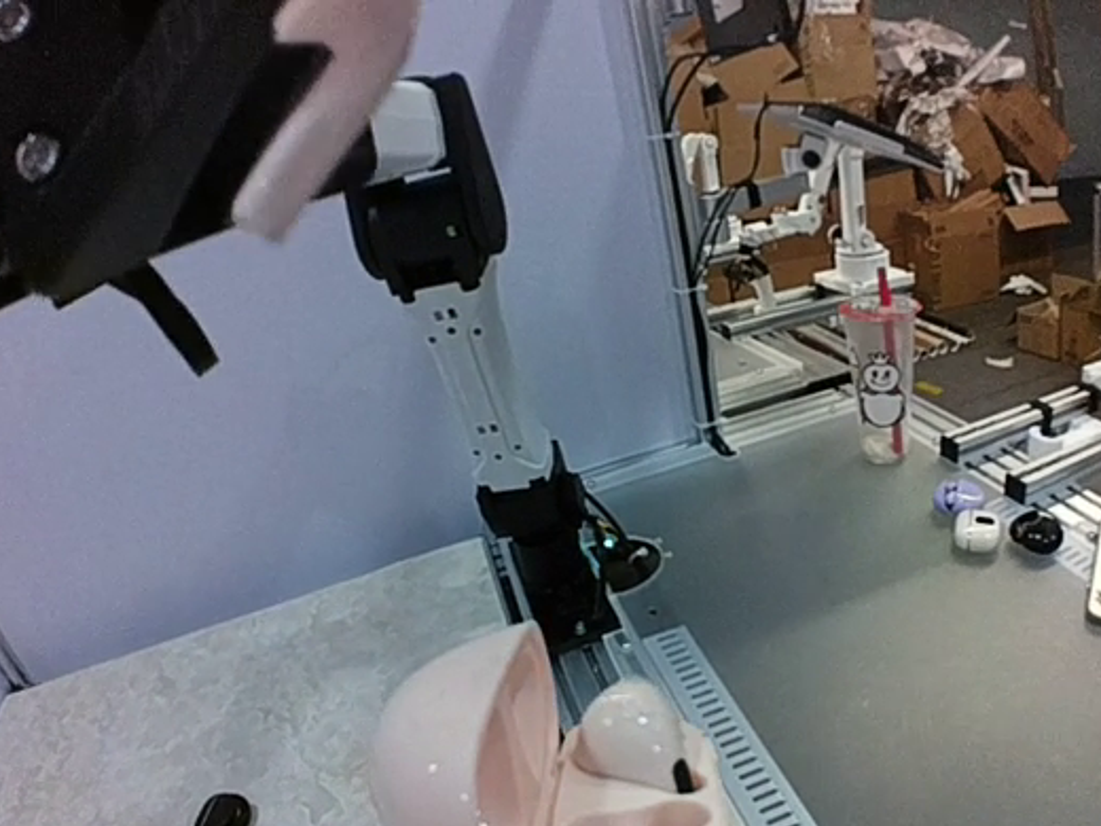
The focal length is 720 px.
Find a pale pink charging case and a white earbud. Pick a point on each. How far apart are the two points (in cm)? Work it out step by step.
Pale pink charging case: at (490, 805), depth ≈ 6.6 cm
White earbud: at (629, 740), depth ≈ 8.3 cm
Offset in the image plane ≈ 1.4 cm
Depth offset = 8.3 − 6.6 = 1.7 cm
Total distance = √(offset in the image plane² + depth offset²) = √(1.4² + 1.7²) = 2.2 cm
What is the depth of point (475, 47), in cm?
65.0
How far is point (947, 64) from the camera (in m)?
3.449
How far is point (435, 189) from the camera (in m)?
0.415
